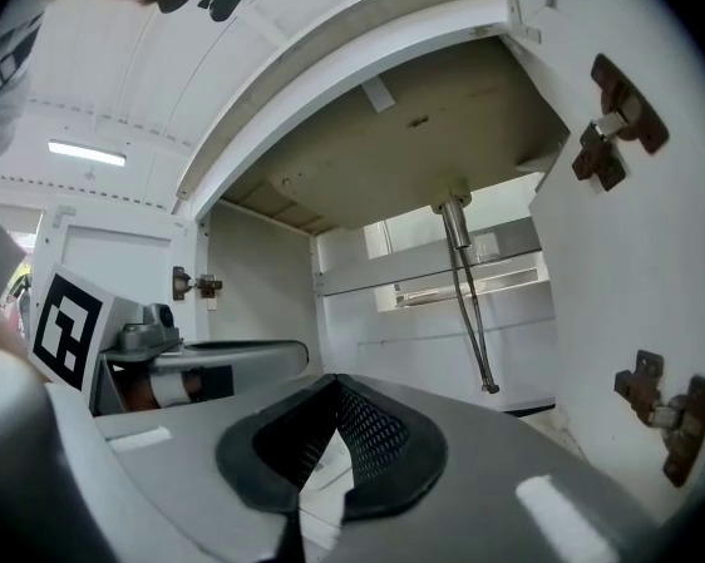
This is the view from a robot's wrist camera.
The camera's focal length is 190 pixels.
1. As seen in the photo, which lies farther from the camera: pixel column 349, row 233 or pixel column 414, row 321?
Pixel column 349, row 233.
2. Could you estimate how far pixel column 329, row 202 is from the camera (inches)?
Approximately 13.4 inches.
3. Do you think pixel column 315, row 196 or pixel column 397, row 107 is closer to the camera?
Pixel column 397, row 107.
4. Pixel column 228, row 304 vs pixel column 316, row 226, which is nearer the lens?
Pixel column 228, row 304.
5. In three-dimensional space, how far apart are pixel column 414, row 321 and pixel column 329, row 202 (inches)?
Approximately 15.8 inches.
